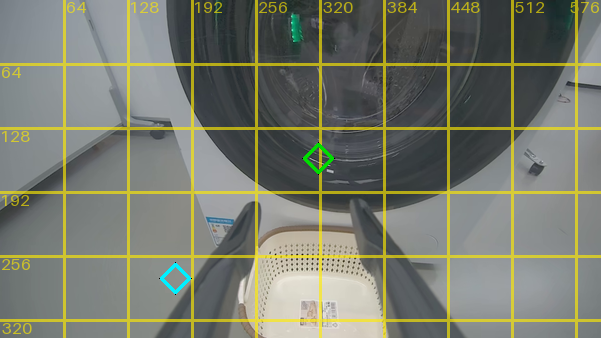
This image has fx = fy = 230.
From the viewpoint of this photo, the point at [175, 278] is 19.1 inches away.
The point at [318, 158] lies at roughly 15.4 inches from the camera.
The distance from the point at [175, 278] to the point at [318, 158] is 15.7 inches.
